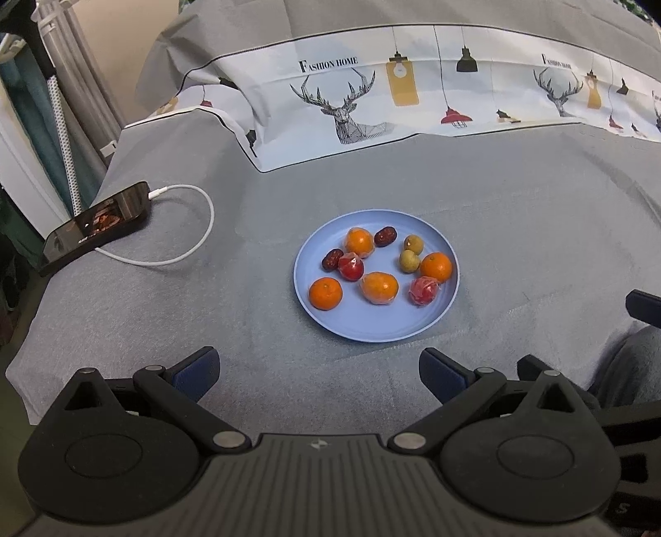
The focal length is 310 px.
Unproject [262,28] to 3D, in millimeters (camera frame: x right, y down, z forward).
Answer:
(-124, -520, 483)

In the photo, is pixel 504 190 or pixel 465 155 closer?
pixel 504 190

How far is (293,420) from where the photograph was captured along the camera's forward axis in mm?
283

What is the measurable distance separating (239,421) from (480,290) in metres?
0.30

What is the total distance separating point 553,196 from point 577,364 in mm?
305

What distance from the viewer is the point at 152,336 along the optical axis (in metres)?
0.23

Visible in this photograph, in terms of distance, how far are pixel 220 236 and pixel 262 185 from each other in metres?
0.19

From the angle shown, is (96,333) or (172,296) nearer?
(96,333)

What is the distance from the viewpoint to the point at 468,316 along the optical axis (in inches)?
12.68

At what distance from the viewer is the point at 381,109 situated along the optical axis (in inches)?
23.46

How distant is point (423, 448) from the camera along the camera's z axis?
0.187 feet

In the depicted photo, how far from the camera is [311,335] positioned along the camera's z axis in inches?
13.25

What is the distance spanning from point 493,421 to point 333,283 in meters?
0.28

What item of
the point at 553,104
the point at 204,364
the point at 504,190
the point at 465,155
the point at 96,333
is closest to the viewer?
the point at 204,364

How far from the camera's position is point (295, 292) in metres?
0.37

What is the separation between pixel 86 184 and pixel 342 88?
707 millimetres

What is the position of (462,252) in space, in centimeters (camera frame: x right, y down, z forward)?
(18.5, -3.1, 37.7)

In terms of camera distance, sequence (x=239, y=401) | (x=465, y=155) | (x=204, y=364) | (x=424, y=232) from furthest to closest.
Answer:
(x=465, y=155) → (x=424, y=232) → (x=239, y=401) → (x=204, y=364)

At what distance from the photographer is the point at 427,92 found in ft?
1.91

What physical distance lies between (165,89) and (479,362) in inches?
32.20

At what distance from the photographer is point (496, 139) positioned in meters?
0.52

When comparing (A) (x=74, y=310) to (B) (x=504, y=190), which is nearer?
(A) (x=74, y=310)

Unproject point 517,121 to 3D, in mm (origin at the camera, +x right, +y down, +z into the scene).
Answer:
(437, -346, 522)
